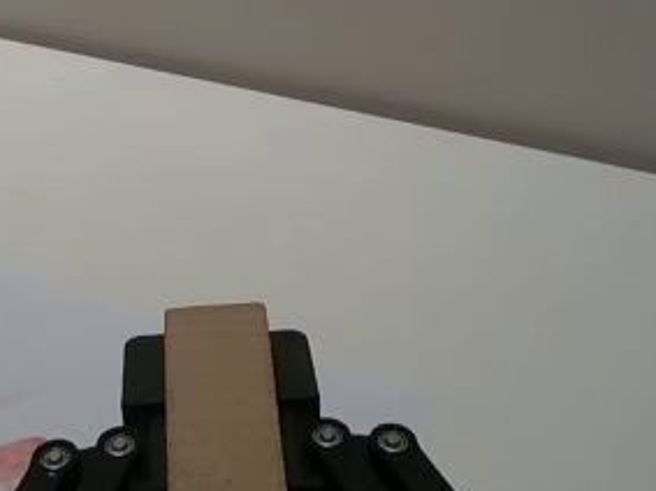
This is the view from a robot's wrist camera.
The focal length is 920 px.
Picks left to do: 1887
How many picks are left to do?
There are 1887 picks left to do.
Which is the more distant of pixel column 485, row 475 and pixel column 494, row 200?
Pixel column 494, row 200.
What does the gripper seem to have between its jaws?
It seems to have a plain tan, block-like object between its black jaws.
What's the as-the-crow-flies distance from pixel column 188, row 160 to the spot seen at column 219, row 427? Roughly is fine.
23 cm.
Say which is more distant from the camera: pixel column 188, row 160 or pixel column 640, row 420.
Pixel column 188, row 160.
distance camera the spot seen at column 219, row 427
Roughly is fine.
15 cm.
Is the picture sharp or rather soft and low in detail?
The picture is rather soft and low in detail.
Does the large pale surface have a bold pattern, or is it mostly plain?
It is mostly plain, with no bold pattern.
